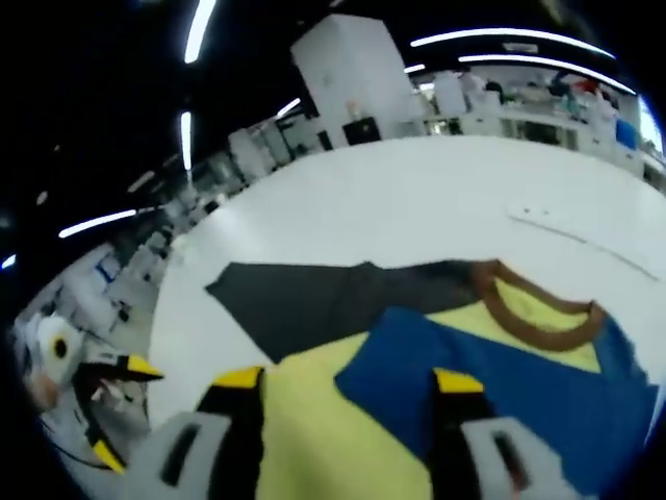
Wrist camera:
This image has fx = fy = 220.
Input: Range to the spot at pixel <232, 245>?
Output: 20.6 in.
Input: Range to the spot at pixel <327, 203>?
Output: 19.1 in.
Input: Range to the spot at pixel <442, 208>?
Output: 11.9 in.
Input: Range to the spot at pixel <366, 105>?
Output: 77.0 in.
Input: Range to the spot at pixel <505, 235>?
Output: 8.3 in.
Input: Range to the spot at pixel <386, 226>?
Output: 12.5 in.
